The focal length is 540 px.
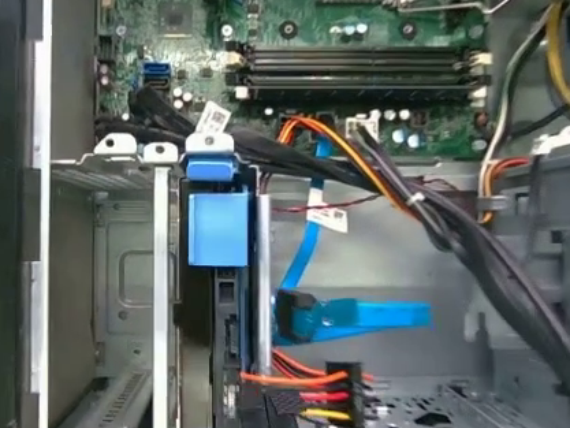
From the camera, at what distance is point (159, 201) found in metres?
0.196

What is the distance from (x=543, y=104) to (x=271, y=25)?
183 mm

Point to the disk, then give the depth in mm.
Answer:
[209,227], 194 mm

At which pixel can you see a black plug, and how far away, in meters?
(342,380), 0.207 meters

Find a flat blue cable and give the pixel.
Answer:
(350, 315)

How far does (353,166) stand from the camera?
0.976 feet

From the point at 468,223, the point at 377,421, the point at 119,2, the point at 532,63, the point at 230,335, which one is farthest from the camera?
the point at 532,63

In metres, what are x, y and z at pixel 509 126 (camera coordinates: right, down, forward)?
(0.139, -0.055, 0.350)

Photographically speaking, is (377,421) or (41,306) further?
(377,421)

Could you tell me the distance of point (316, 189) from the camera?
11.66 inches

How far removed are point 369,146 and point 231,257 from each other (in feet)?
0.444

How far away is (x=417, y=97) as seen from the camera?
0.336 metres

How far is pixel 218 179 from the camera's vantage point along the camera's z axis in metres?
0.192

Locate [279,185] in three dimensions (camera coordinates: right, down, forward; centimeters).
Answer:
(-0.4, -1.9, 35.2)

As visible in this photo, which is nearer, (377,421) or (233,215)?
(233,215)

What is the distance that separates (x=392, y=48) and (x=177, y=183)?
0.643 ft

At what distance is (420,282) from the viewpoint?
363 mm

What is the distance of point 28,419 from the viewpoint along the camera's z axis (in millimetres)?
176

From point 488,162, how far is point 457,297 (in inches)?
3.55

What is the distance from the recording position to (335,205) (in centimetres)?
29.3
